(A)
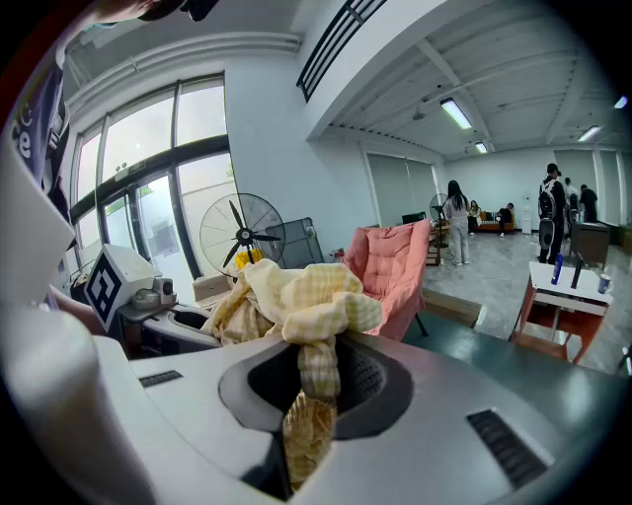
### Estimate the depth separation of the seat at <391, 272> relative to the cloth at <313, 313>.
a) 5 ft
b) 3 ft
b

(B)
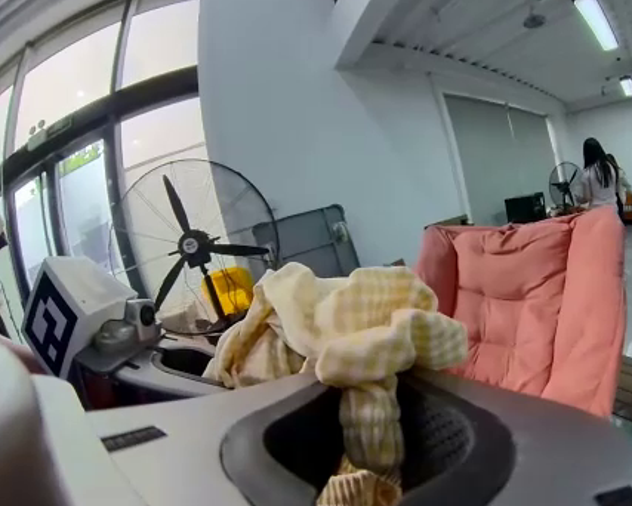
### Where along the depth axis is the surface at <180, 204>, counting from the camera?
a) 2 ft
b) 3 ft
b

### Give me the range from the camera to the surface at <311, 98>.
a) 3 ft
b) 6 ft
b

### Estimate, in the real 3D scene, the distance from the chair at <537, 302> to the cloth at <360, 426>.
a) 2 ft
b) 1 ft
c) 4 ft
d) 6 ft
a

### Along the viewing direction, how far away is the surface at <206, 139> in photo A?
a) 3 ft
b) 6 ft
b

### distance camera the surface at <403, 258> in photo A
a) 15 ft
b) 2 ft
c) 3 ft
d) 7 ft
c

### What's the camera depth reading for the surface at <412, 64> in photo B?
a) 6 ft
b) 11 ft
a

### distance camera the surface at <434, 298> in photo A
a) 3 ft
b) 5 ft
b

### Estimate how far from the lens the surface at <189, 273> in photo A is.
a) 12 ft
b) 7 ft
b

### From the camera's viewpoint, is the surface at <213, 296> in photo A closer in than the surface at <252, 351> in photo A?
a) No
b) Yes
a

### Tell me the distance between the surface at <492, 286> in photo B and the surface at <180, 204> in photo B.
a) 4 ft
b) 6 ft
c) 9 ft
a

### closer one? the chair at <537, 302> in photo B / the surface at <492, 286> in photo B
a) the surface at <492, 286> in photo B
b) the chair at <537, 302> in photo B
b

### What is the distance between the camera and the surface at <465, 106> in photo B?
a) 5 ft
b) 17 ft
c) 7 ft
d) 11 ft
c

